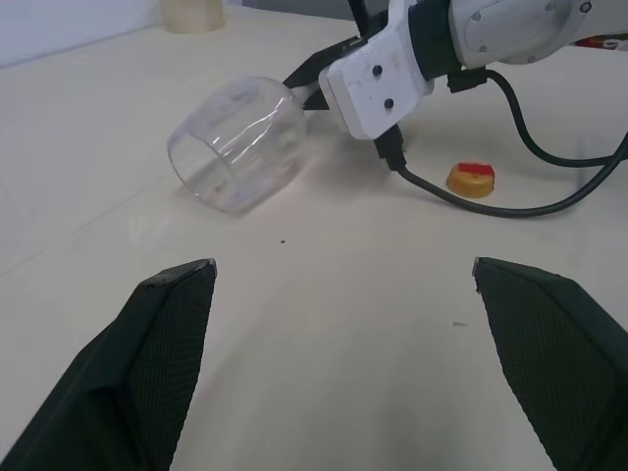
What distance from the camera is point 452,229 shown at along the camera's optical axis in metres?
0.24

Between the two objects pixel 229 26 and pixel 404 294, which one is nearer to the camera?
pixel 404 294

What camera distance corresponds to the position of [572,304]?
70mm

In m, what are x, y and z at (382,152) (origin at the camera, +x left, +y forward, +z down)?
(-0.045, 0.254, -0.056)

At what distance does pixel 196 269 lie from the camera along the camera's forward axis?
0.301 ft

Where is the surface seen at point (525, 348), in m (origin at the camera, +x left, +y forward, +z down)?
(-0.043, 0.079, 0.023)

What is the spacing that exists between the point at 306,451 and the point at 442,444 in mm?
52

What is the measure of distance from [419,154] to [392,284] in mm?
140

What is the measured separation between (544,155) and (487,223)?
80 mm

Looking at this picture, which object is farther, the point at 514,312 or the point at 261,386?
the point at 261,386

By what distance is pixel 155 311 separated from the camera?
0.07 m

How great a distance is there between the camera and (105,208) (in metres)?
0.28

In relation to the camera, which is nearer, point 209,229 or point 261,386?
point 261,386

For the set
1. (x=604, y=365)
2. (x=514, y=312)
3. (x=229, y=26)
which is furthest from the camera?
(x=229, y=26)

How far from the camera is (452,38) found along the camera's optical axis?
8.93 inches

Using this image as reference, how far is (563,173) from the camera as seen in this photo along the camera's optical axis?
0.28 meters

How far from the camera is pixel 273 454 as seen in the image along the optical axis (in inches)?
5.81

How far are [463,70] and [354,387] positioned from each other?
0.674ft

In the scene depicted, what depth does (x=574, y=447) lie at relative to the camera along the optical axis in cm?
6.5

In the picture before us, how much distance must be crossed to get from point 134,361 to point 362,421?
0.396ft

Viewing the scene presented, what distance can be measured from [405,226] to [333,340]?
97mm

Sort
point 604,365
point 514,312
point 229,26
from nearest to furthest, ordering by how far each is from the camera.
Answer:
point 604,365
point 514,312
point 229,26

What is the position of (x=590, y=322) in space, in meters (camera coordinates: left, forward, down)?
(-0.048, 0.066, 0.015)
